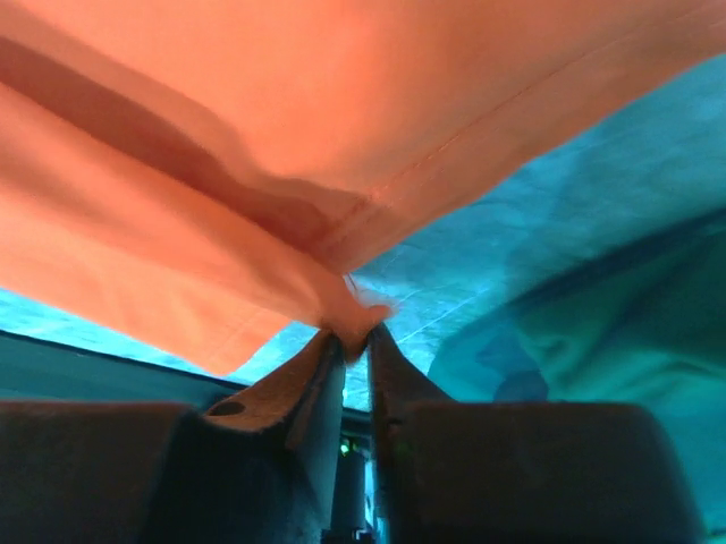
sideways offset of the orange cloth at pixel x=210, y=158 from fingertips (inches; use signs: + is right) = -1.4
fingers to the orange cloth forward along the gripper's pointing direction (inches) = 0.5
